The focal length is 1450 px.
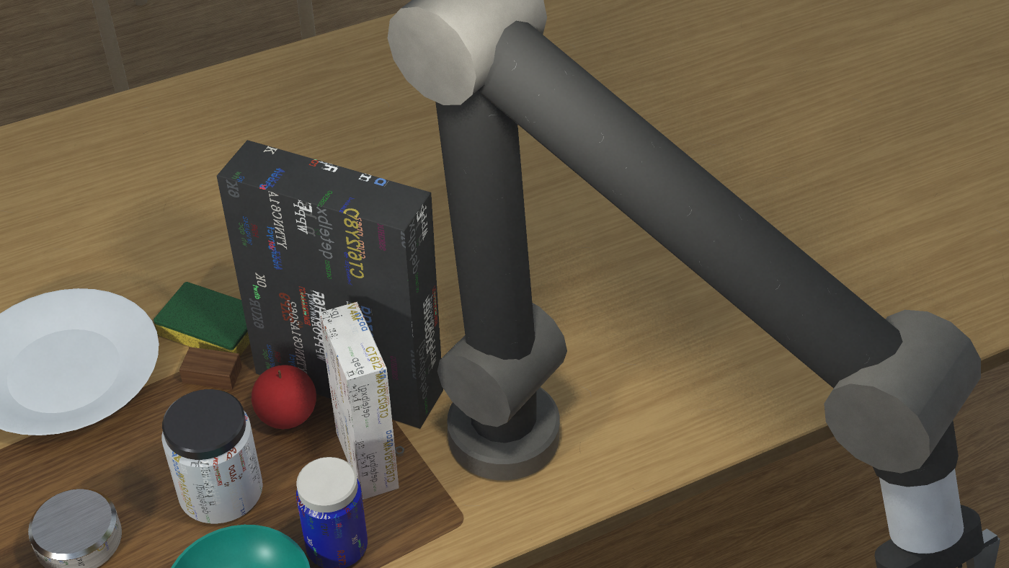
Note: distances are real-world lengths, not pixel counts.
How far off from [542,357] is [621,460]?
167 mm

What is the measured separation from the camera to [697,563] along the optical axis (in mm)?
2155

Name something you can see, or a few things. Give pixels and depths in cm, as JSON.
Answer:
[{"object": "can", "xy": [75, 530], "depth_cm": 141.4}, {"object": "sponge", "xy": [204, 320], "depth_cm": 162.1}]

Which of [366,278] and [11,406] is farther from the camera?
[11,406]

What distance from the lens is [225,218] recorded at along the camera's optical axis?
1.432m

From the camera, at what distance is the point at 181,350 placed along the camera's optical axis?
1.625 metres

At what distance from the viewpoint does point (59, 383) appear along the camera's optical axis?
1.587 m

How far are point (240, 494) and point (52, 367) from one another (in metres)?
0.313

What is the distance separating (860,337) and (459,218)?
0.367m

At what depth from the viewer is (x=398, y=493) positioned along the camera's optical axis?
4.870ft

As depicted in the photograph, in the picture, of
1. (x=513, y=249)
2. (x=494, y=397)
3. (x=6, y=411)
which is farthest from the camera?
(x=6, y=411)

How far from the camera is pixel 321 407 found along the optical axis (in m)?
1.565

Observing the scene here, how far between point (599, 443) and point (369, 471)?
24.8cm

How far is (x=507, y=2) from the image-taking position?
1153mm

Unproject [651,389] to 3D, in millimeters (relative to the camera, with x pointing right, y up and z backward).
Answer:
(159, -115, -1579)

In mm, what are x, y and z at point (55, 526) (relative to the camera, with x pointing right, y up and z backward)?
(-438, -237, -1417)

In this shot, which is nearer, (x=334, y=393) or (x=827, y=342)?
(x=827, y=342)

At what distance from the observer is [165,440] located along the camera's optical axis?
140.6 centimetres
